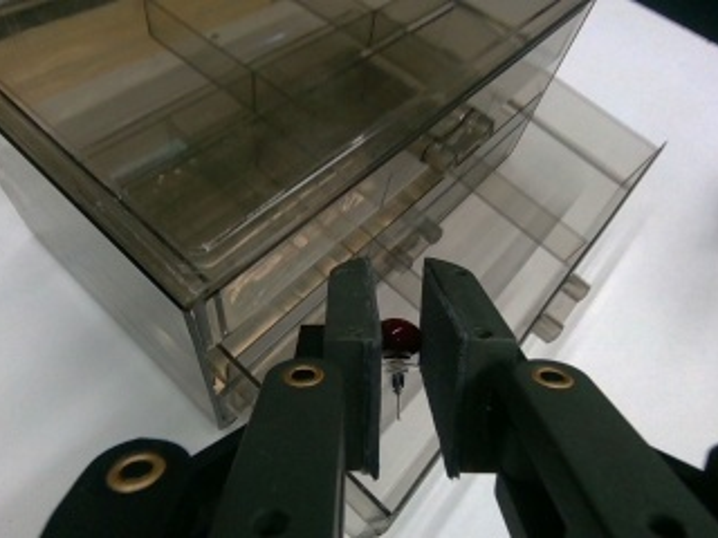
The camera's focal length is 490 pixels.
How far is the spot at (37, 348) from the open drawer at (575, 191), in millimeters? The distance is about 277 millimeters.
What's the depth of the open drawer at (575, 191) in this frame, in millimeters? It's about 275 millimeters away.
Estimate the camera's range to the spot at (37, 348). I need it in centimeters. Close to 19.9 centimeters.
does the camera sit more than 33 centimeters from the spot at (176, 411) nope
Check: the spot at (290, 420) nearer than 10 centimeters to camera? yep
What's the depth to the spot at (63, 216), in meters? About 0.138 meters from the camera.
